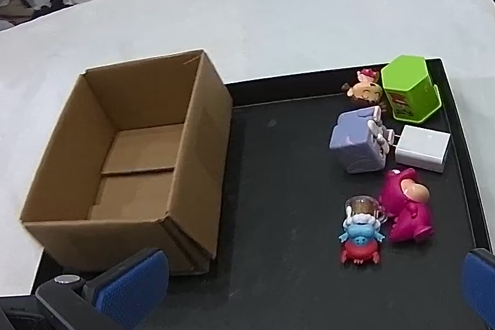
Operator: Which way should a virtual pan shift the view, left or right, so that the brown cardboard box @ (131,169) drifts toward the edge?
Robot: Right.
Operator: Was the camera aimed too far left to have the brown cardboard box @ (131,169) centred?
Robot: No.
